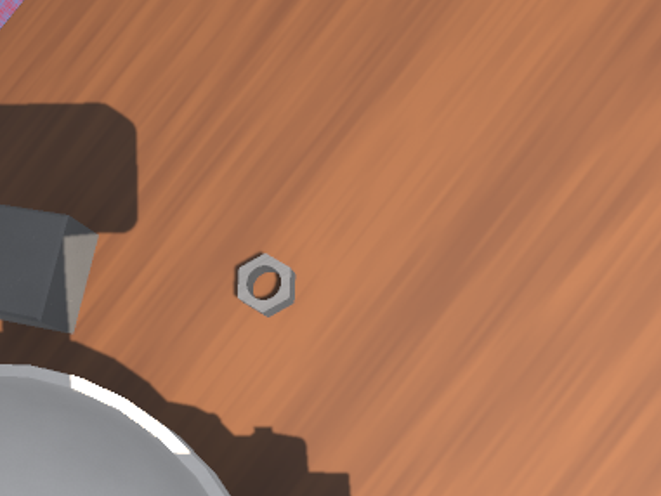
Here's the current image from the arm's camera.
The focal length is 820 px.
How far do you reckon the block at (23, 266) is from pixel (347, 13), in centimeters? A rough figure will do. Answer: Roughly 13 cm.
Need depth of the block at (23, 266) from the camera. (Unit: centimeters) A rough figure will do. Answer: Around 24 cm.
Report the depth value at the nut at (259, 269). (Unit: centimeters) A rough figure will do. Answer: I'd estimate 25 cm.
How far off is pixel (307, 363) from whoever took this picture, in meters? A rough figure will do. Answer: Its depth is about 0.25 m.
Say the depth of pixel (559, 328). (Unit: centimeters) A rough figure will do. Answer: Estimated at 24 cm.
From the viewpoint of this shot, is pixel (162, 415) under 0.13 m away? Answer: No.
